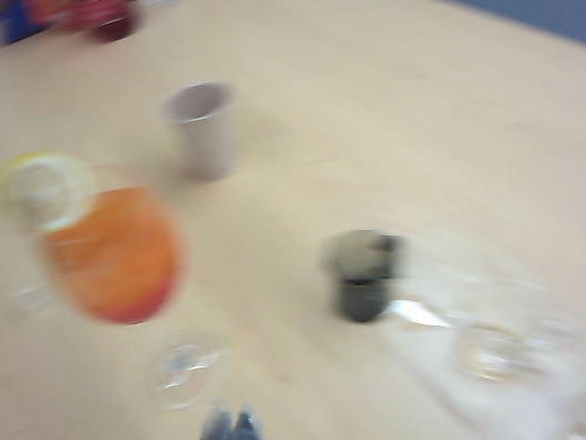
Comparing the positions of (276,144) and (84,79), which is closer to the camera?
(276,144)

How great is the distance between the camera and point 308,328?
437mm

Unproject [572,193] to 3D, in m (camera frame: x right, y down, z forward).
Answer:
(0.274, -0.026, 0.501)

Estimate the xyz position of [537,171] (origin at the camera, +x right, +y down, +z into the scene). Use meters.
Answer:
(0.253, -0.051, 0.528)

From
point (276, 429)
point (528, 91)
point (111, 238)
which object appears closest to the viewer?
point (111, 238)

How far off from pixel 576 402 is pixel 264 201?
1.115ft

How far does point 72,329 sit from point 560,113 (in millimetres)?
575

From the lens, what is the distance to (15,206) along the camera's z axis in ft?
0.955

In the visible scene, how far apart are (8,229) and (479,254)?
0.525 meters

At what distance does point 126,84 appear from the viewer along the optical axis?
78.7cm

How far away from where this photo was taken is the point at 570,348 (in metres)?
0.393

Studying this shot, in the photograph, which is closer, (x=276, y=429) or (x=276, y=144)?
(x=276, y=429)

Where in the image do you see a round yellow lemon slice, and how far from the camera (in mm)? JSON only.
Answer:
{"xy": [39, 190], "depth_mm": 296}

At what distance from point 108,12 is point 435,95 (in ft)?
1.904

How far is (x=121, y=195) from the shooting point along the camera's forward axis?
0.304m

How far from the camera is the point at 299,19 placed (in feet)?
2.796

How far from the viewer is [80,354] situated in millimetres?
452

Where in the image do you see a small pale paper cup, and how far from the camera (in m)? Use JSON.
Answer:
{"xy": [200, 128], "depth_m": 0.529}

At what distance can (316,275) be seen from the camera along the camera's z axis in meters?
0.475
